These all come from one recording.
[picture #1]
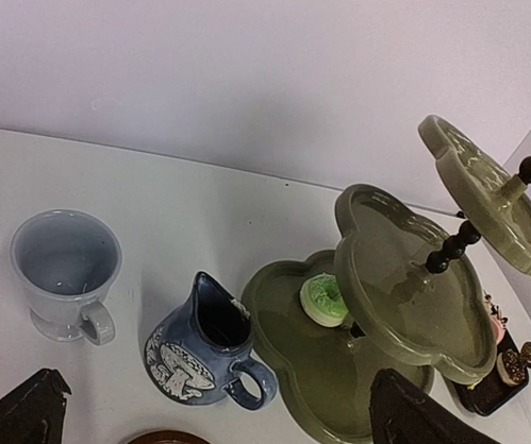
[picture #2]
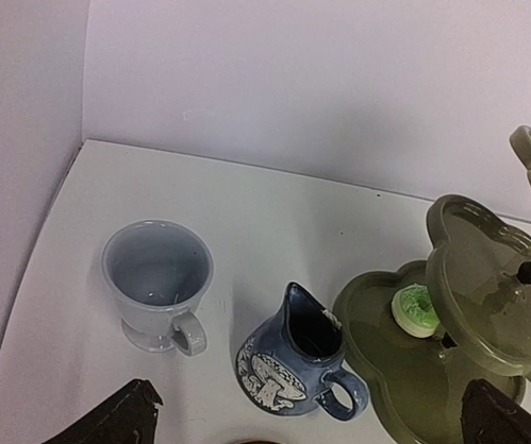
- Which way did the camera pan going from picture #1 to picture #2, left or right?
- left
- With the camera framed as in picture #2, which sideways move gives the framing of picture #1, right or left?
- right
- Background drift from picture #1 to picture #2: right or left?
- right
